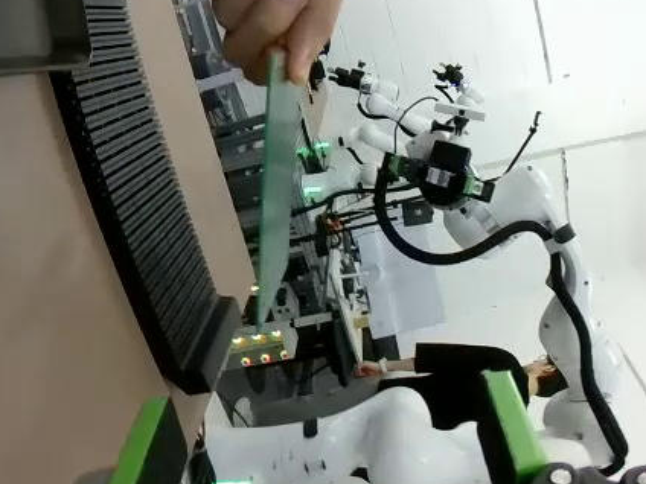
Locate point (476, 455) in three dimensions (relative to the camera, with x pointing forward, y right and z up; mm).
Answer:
(818, 246, -343)

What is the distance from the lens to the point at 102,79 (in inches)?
20.49

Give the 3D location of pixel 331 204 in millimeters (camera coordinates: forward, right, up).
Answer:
(2597, 40, 176)

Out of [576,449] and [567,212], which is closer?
[576,449]

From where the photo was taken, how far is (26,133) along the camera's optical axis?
16.33 inches

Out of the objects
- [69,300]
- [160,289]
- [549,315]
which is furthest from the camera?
[549,315]

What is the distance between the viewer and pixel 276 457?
0.856 metres

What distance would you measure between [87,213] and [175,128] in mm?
285

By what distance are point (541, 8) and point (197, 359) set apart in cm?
411.6

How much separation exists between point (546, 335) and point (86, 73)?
78.3 cm

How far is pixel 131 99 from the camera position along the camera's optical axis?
0.583m

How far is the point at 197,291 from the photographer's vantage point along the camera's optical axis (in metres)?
0.673

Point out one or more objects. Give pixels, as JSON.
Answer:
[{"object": "PCB", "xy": [271, 187]}]

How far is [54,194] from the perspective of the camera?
445 millimetres

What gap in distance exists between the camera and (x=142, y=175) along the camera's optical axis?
1.924 feet

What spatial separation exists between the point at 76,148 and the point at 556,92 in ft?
13.938

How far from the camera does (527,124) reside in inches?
163.24

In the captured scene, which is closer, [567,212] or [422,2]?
[422,2]
